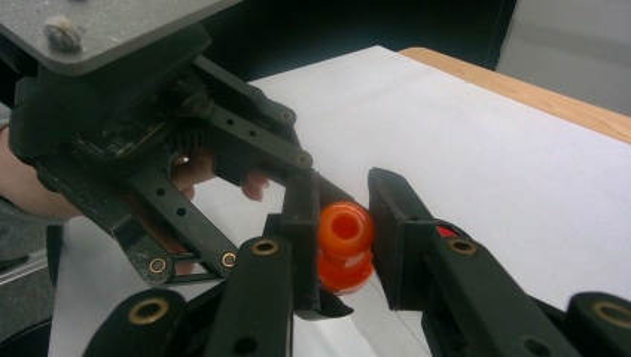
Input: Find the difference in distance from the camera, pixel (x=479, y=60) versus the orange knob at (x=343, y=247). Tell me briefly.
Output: Approximately 113.6 centimeters.
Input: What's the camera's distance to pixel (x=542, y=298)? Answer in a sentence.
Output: Pixel (x=542, y=298) sits about 20.2 centimeters away.
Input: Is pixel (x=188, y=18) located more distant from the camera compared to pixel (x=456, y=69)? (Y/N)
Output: N
